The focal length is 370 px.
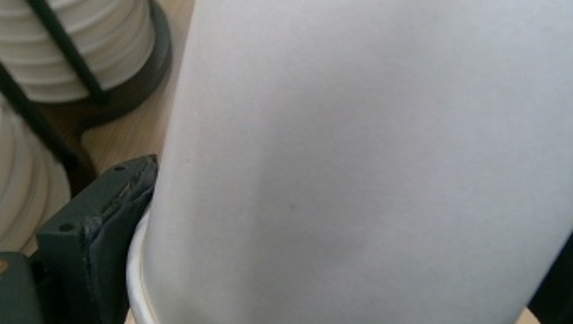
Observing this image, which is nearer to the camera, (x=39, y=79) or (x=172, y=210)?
(x=172, y=210)

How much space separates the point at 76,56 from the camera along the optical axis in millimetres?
154

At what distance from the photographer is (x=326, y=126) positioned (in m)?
0.05

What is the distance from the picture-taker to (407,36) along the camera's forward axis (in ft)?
0.15

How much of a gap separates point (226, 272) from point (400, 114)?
0.120 ft

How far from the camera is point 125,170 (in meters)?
0.09

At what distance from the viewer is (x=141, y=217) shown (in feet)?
0.27

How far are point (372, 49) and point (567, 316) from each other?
0.06 metres

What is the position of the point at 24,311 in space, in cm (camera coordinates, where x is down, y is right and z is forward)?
(2.3, -4.0, 5.4)

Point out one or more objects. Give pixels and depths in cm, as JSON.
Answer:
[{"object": "cup wall", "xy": [390, 162], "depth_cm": 5.0}]

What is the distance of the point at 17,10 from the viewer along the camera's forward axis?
5.11 inches

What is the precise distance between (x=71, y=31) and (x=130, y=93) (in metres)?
0.05

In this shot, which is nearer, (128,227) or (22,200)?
(128,227)

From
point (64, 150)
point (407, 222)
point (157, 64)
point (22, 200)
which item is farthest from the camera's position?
point (157, 64)

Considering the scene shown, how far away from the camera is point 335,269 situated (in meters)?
0.06

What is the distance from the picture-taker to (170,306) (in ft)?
0.22

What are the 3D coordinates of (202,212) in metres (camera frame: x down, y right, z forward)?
(0.008, -0.014, 0.059)

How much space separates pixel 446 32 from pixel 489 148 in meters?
0.02
